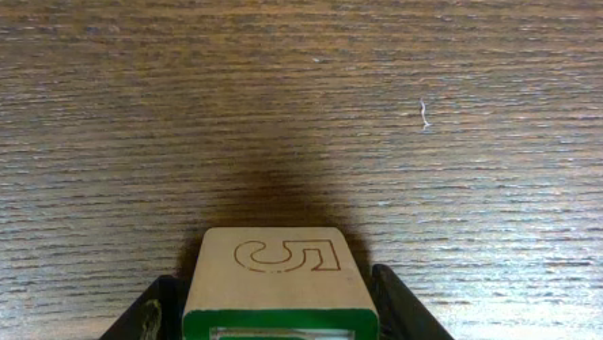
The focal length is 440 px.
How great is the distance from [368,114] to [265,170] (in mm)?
25

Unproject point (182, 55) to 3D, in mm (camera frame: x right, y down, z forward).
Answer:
(-24, -23, 87)

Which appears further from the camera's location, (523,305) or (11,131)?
(523,305)

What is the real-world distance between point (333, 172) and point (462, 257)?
0.04 meters

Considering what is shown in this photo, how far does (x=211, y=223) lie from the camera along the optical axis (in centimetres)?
9.6

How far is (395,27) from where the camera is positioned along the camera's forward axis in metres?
0.09

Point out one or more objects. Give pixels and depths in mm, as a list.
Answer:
- green-R cube (279,264): 84 mm
- worktop (234,33): 87 mm

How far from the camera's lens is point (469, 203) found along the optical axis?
101 millimetres

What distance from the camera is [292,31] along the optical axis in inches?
3.45

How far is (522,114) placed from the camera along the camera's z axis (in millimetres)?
97

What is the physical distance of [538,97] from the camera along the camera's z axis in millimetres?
96

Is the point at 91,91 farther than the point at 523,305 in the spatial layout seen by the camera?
No

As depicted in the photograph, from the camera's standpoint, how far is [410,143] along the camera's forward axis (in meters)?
0.10

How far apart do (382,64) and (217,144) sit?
3.8 cm

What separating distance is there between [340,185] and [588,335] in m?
0.07

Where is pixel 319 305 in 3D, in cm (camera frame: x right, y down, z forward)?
(0.3, 2.2, 7.4)

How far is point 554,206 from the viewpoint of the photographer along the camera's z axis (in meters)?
0.10

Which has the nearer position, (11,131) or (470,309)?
(11,131)
